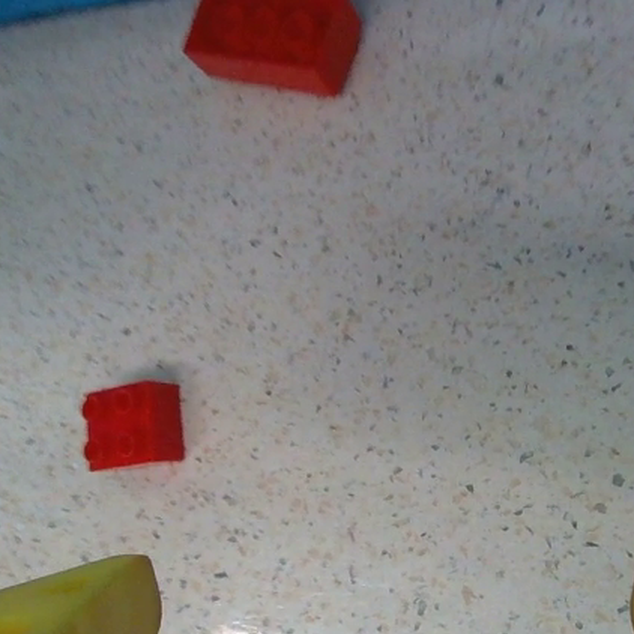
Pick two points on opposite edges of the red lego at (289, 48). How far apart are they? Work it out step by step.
Physical size ~ 6.8 cm
Edge pixels: (185, 48), (356, 48)
Size in pixels = 356 - 185 = 171 px
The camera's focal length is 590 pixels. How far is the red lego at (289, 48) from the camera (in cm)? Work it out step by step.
Distance from the camera = focal length * physical size / size in pixels = 590 * 6.8 / 171 = 23.5 cm
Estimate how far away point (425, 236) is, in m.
0.212
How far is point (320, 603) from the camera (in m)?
0.209
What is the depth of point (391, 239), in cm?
21.6
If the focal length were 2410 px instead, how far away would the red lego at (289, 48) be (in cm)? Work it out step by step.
Distance from the camera = focal length * physical size / size in pixels = 2410 * 6.8 / 171 = 95.8 cm
